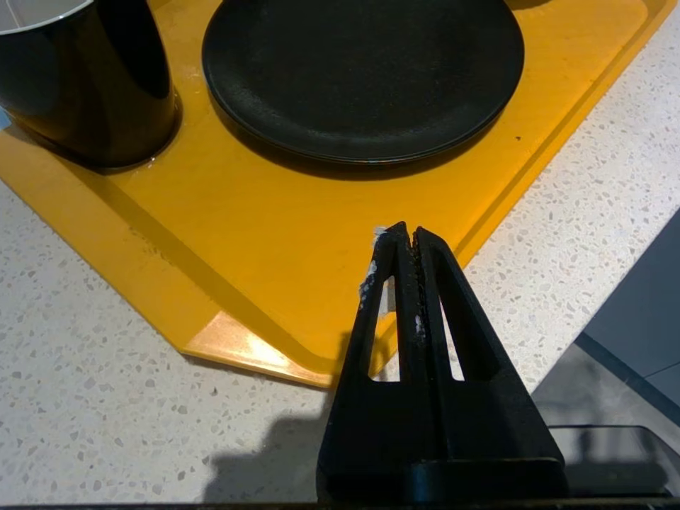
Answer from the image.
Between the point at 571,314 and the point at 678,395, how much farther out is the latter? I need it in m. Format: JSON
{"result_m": 0.654}
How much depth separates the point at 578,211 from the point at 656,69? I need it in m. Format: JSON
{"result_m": 0.050}
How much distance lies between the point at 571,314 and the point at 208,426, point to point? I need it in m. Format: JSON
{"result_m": 0.184}
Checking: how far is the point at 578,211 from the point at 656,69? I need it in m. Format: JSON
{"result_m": 0.142}
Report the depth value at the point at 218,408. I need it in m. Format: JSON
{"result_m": 0.217}
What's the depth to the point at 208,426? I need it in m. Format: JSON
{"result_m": 0.213}
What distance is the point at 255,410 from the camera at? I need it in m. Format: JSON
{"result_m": 0.215}
